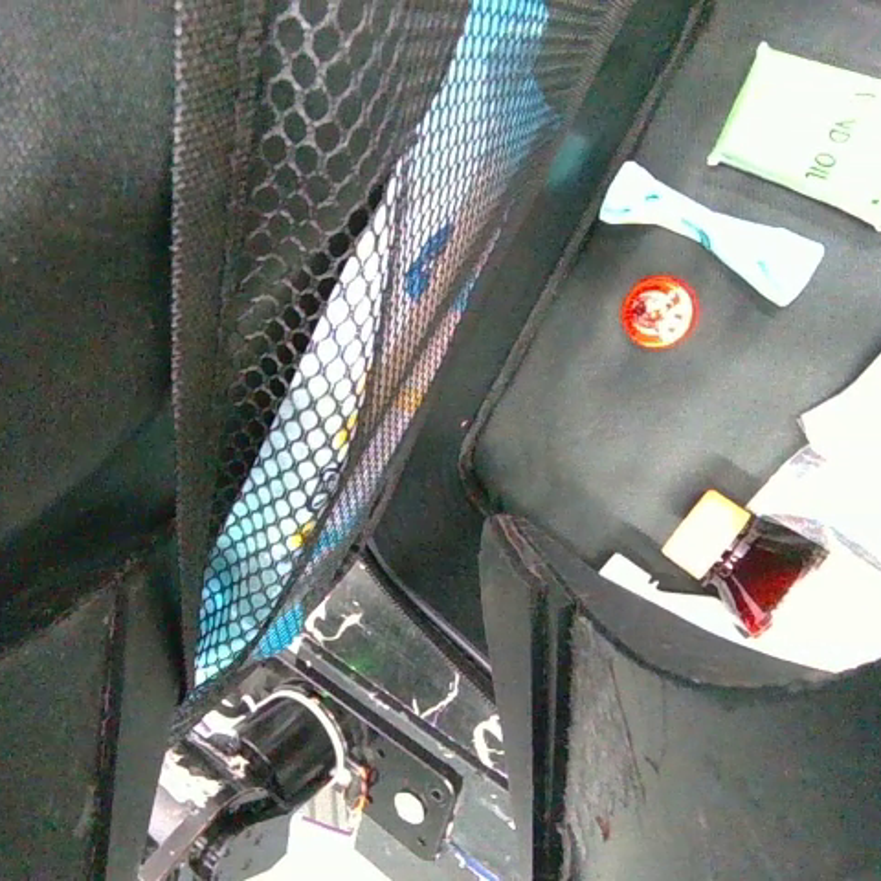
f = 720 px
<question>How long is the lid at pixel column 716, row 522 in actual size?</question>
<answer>around 2.8cm</answer>
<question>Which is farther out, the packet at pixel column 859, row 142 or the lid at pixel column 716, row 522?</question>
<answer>the lid</answer>
